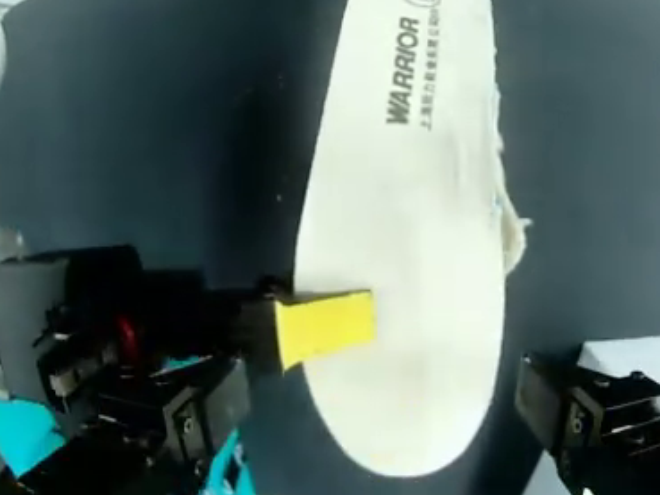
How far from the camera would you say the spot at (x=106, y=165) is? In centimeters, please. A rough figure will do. 34 cm
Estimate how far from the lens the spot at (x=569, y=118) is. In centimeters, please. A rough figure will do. 25 cm
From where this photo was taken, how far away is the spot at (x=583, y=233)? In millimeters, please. 282 mm
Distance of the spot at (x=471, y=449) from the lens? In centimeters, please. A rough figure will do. 38 cm
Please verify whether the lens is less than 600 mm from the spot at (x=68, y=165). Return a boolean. true
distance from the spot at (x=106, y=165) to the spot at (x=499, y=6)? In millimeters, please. 397 mm
